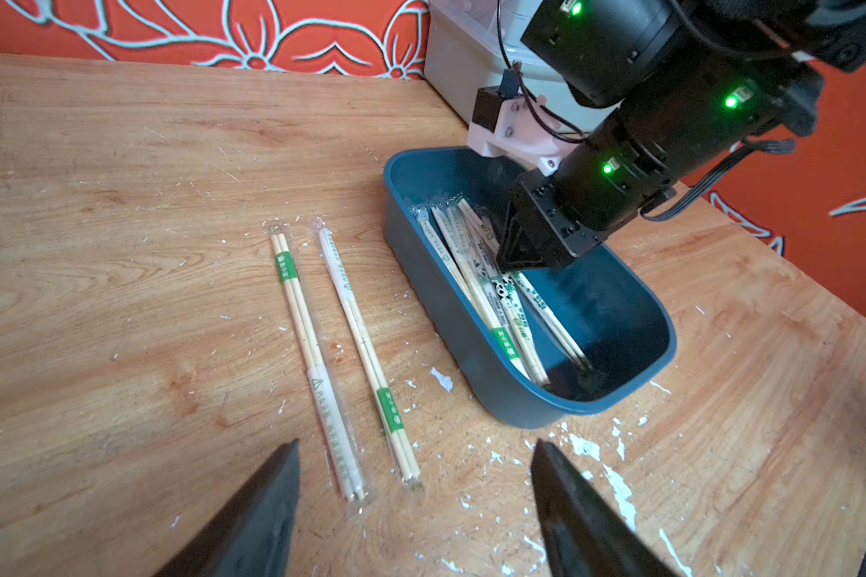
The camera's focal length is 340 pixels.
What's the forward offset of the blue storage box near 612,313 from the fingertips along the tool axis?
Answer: Approximately 18.1cm.
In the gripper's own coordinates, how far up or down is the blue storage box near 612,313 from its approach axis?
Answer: Down: 7.5cm.
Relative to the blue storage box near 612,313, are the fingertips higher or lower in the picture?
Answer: Lower.
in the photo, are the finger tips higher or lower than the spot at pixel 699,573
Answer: Higher.
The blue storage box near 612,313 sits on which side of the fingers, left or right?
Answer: Right.
